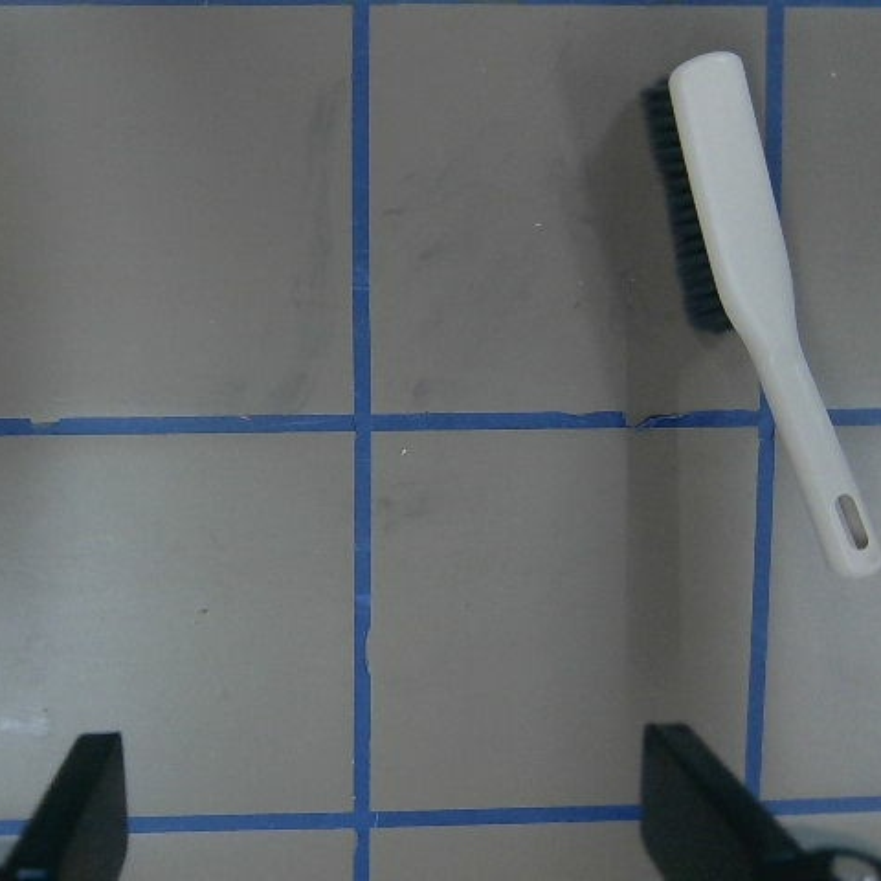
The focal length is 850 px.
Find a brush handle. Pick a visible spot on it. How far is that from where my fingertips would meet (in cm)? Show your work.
Where the fingertips would meet: pixel (380, 753), depth ~ 16.0 cm
Brush handle: pixel (836, 505), depth ~ 42.1 cm
Forward = object depth - fingertip depth = 42.1 - 16.0 = 26.1 cm
Right of the fingertips ~ 24.4 cm
Down from the fingertips ~ -2.5 cm
Straight-line distance = sqrt(forward**2 + right**2 + down**2) = sqrt(26.1**2 + 24.4**2 + (-2.5)**2) = 35.8 cm
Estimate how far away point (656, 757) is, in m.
0.140
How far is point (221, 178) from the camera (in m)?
0.478
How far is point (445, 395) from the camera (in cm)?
49.2
